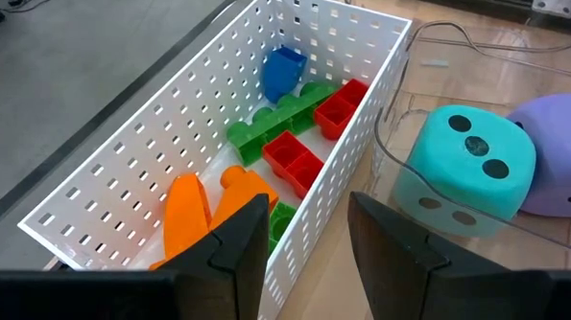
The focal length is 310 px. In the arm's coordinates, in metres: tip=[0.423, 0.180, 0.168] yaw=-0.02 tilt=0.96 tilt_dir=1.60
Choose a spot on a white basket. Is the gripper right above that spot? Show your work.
White basket: pixel (213, 148)
Where the gripper would land: (311, 297)
Gap right in the image ~ -0.095 m
Gap up in the image ~ 0.140 m
Image right, in the arm's axes = (cos(yaw), sin(yaw)) = (cos(-0.02), sin(-0.02)) = (1.000, -0.020)
Image up, in the arm's axes = (-sin(yaw), cos(yaw)) = (0.020, 1.000)
Move = gap right * image right + gap up * image up = -0.095 * (1.000, -0.020) + 0.140 * (0.020, 1.000) = (-0.092, 0.142) m
New position = tip + move = (0.423, 0.180) + (-0.092, 0.142) = (0.331, 0.322) m
Length of the move = sqrt((-0.092)**2 + 0.142**2) = 0.169 m
Lined up (within 0.02 m)? 0.169 >= 0.02, so no
